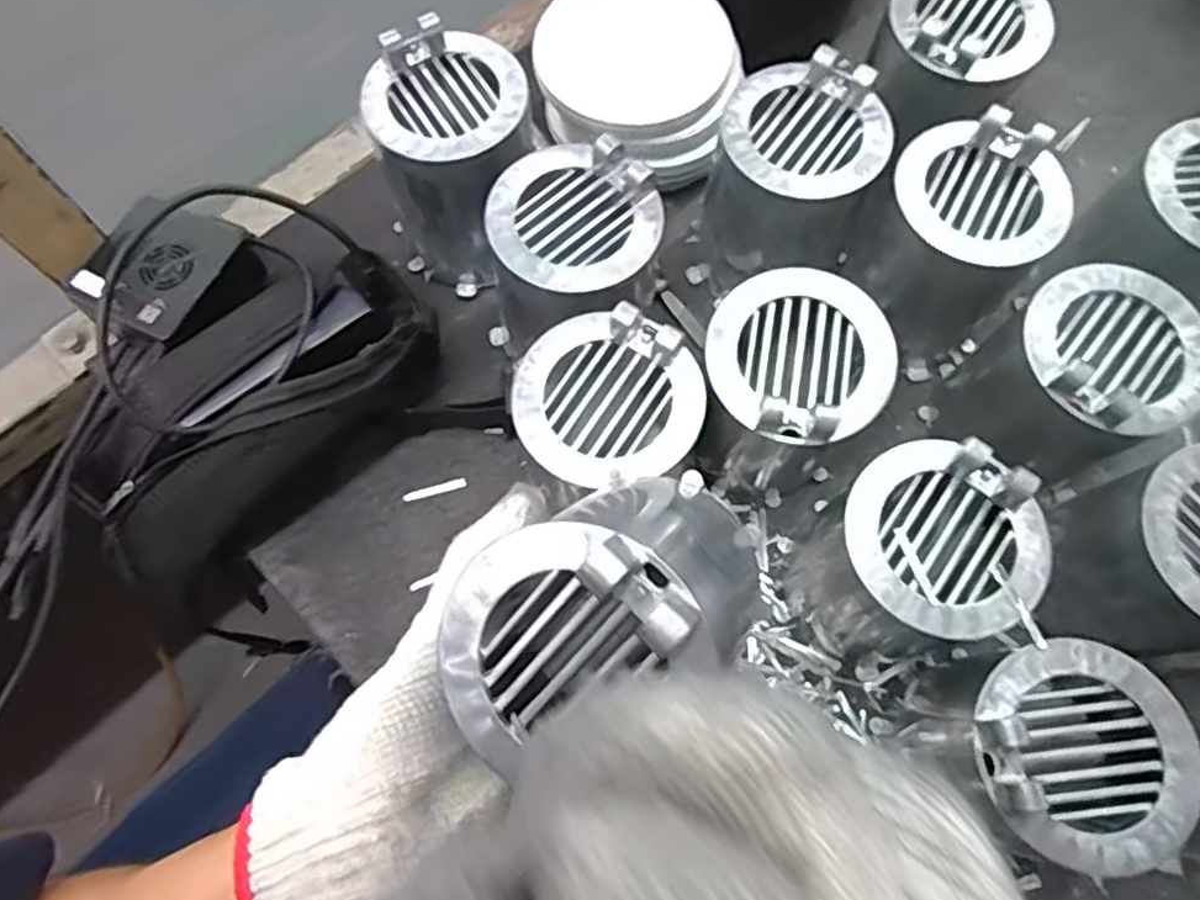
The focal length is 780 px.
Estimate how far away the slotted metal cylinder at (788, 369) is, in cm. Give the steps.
Opposite edges: (790, 267), (790, 492)
Physical size ≈ 11.8 cm
Size in pixels = 492 − 267 = 225 px
Depth = focal length × physical size ÷ size in pixels = 780 × 11.8 ÷ 225 = 40.9 cm
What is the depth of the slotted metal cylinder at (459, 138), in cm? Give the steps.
Opposite edges: (392, 29), (489, 288)
Physical size ≈ 16.0 cm
Size in pixels = √((489 − 392)² + (288 − 29)²) = 277 px
Depth = focal length × physical size ÷ size in pixels = 780 × 16.0 ÷ 277 = 45.1 cm
